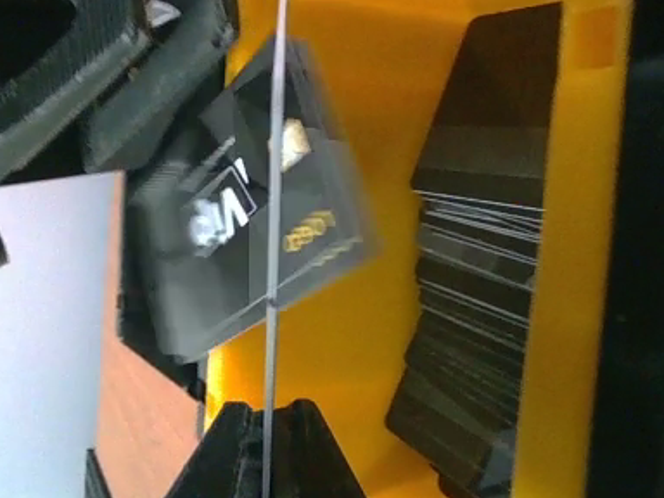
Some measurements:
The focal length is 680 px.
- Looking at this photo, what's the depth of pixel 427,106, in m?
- 0.197m
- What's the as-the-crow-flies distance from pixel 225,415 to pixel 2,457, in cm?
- 77.9cm
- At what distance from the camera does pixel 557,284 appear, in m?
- 0.091m
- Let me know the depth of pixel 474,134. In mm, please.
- 180mm
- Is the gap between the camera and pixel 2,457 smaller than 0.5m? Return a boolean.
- False
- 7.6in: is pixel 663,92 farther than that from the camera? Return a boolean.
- False
